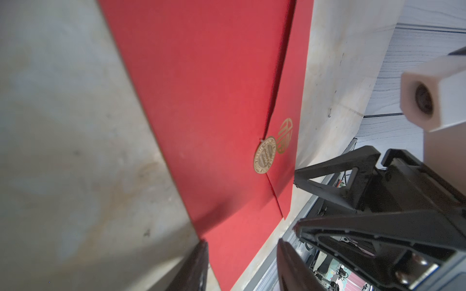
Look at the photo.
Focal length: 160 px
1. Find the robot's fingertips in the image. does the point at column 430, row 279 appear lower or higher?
lower
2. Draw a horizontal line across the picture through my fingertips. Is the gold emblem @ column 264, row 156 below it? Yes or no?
no
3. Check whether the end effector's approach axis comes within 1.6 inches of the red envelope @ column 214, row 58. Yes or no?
no
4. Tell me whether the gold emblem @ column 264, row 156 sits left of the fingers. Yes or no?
no
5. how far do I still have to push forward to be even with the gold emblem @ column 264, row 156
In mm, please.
34 millimetres
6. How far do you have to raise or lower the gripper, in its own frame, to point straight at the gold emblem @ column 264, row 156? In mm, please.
up by 38 millimetres
